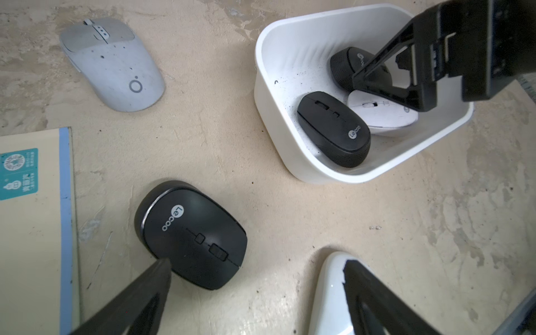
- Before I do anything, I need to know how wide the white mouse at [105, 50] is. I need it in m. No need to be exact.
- About 0.06 m.
